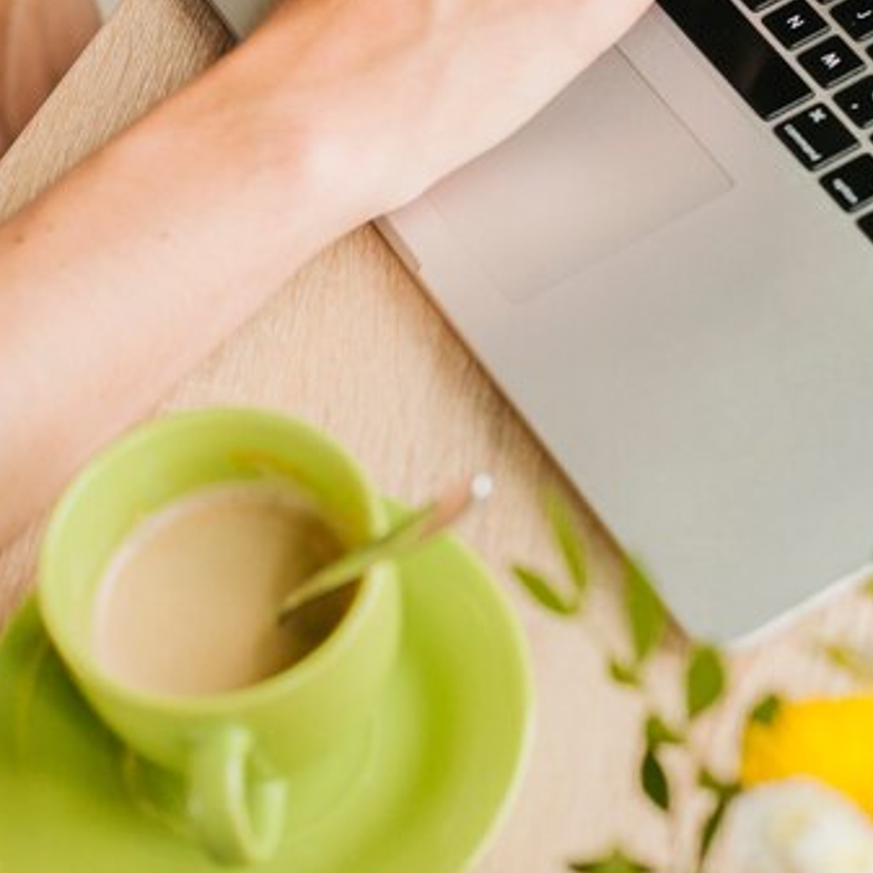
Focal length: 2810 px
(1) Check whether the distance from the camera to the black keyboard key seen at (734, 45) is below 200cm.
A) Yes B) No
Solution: A
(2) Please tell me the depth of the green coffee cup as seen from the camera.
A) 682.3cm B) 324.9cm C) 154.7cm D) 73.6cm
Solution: D
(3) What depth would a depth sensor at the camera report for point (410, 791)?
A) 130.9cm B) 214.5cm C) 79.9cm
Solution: C
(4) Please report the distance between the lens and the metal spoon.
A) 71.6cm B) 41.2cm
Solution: A
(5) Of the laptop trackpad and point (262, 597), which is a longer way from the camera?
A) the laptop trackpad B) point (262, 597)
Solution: A
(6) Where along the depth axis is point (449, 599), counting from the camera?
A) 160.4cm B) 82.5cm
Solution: B
